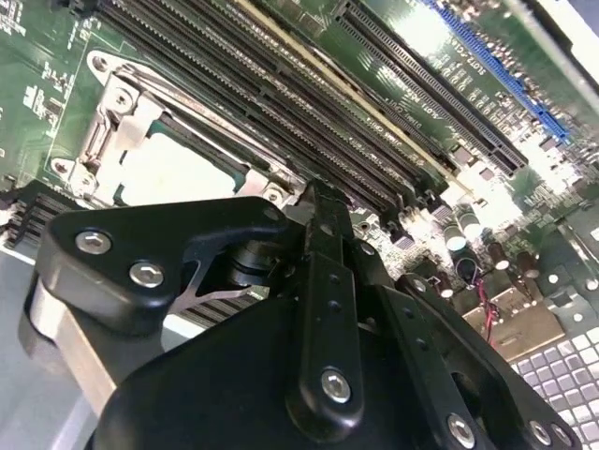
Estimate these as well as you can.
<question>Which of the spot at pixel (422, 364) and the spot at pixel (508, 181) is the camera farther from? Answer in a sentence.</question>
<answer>Between the spot at pixel (422, 364) and the spot at pixel (508, 181), the object deeper in the scene is the spot at pixel (508, 181).</answer>
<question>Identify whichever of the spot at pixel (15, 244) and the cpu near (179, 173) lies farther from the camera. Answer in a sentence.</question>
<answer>Between the spot at pixel (15, 244) and the cpu near (179, 173), the one lying at greater depth is the spot at pixel (15, 244).</answer>
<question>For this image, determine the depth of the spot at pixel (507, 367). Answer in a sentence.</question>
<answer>Judging by eye, the spot at pixel (507, 367) is 0.093 m from the camera.</answer>
